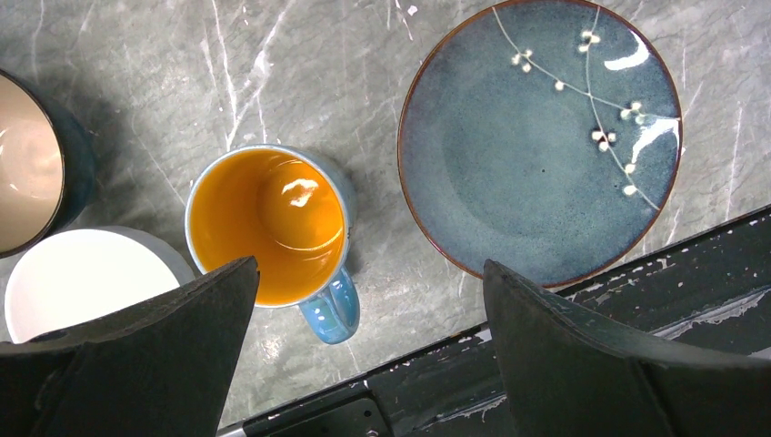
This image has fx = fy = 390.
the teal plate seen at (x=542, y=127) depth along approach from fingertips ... 16.9 centimetres
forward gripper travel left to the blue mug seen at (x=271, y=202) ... 12.1 centimetres
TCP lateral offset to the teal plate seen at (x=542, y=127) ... Right by 12.7 centimetres
